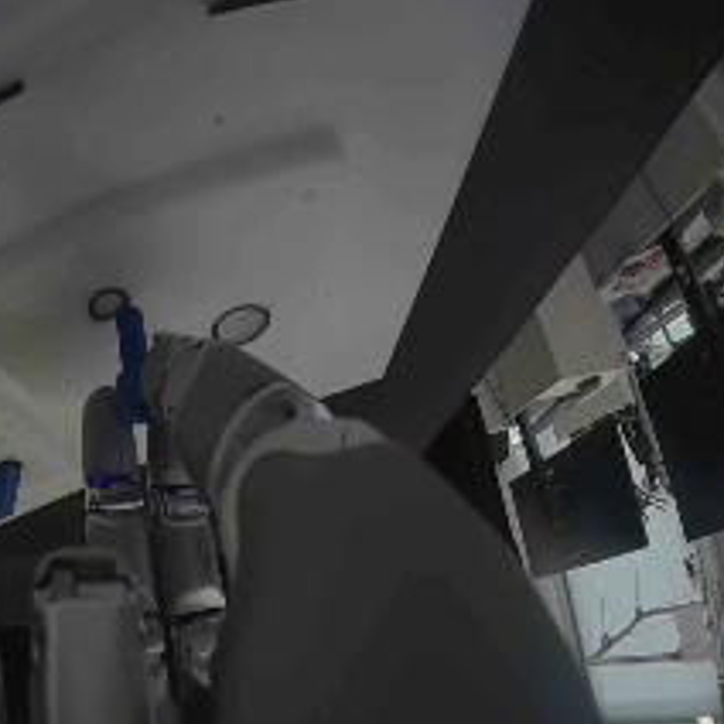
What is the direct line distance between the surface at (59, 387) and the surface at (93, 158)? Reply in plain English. Just about 0.081m.
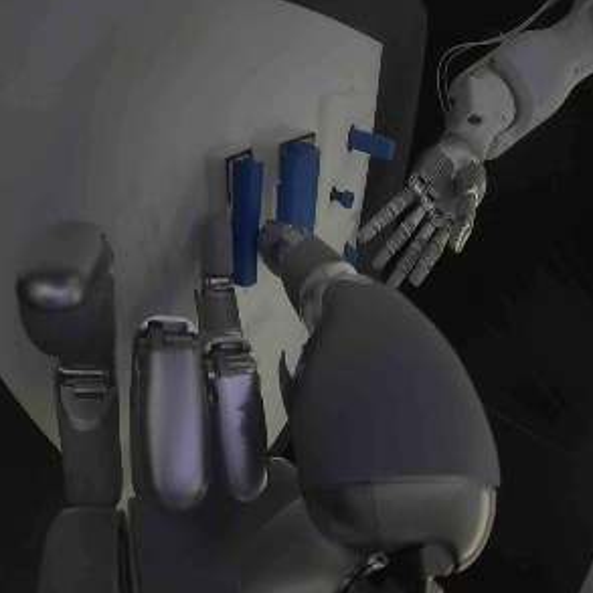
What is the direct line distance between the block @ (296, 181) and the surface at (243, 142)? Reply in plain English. Just about 0.037m.
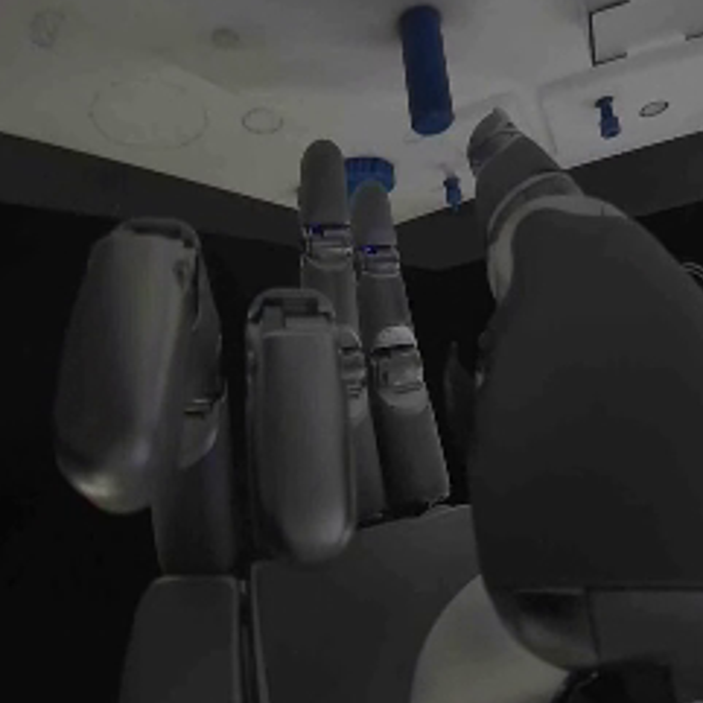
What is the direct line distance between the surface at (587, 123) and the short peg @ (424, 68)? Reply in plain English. Just about 0.179m.
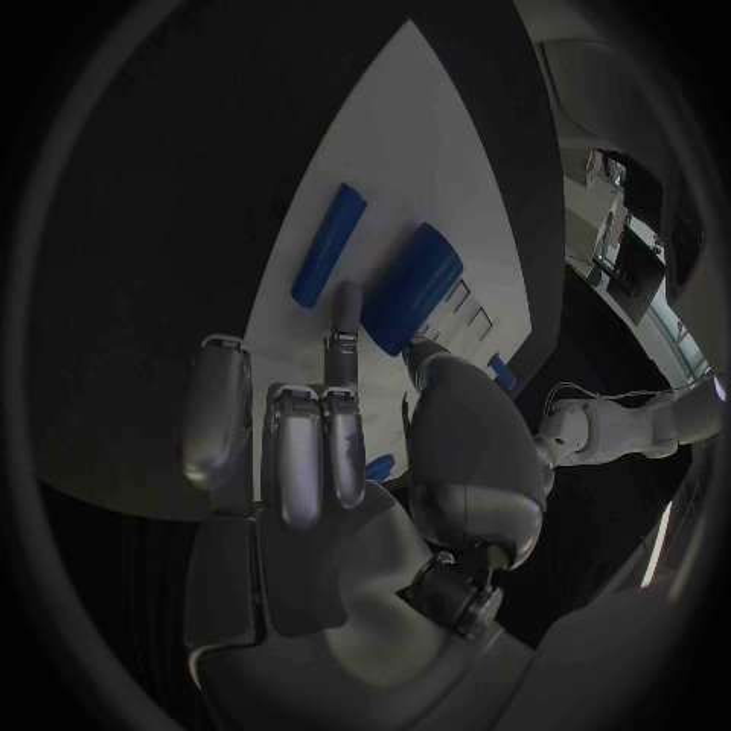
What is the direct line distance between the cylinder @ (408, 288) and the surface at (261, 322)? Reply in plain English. Just about 0.084m.
